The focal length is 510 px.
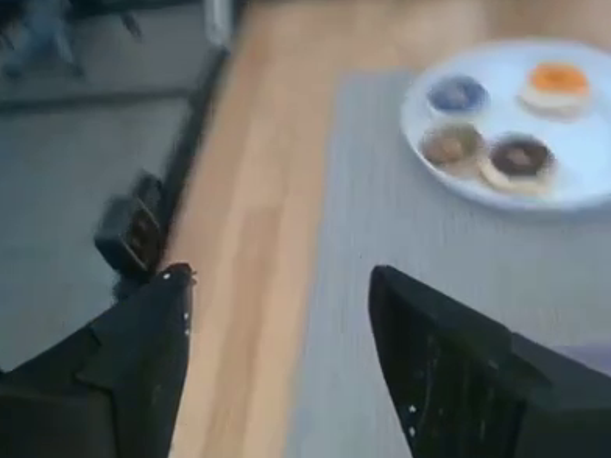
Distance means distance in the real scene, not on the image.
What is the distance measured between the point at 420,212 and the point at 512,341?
0.347 metres

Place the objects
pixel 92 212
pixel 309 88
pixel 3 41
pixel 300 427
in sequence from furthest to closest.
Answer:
pixel 3 41
pixel 92 212
pixel 309 88
pixel 300 427

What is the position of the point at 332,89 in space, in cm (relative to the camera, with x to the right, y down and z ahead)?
(2.7, -14.5, 53.4)

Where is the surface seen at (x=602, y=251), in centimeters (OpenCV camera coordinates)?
(20.1, 1.5, 37.7)

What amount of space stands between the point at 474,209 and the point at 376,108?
0.492 feet

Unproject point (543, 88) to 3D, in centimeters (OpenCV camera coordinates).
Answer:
(19.8, -12.0, 45.5)

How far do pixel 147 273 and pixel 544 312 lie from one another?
286mm

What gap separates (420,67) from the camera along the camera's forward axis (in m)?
0.534

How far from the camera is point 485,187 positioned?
0.409 meters

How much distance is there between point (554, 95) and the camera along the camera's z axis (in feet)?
1.485

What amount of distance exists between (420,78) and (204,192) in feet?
0.740

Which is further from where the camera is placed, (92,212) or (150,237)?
(92,212)

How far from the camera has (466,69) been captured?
0.490 meters

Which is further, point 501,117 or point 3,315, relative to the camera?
point 3,315

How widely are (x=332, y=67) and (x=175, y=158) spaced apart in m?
0.201

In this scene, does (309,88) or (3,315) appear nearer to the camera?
(309,88)

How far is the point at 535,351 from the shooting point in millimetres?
74

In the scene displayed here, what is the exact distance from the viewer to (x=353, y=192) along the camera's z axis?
440 millimetres

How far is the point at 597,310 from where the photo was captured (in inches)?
13.76

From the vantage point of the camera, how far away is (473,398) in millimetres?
71

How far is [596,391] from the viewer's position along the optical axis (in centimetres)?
6.3

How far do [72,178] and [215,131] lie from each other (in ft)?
4.724

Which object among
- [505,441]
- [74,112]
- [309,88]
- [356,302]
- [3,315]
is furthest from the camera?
[74,112]
